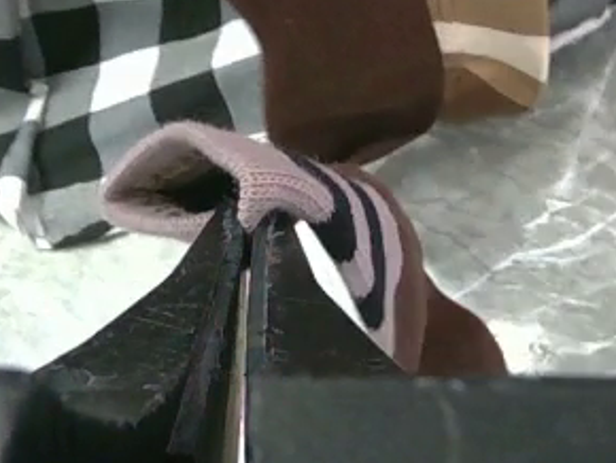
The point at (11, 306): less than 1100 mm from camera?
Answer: Yes
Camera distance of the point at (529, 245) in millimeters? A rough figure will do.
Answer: ~375 mm
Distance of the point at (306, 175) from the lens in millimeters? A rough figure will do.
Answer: ~148 mm
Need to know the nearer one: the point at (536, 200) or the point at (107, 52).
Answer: The point at (536, 200)
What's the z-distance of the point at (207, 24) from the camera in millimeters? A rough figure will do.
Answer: ~459 mm
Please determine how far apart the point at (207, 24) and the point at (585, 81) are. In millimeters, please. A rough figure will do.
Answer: ~205 mm
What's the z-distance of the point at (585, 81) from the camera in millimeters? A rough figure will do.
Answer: ~389 mm
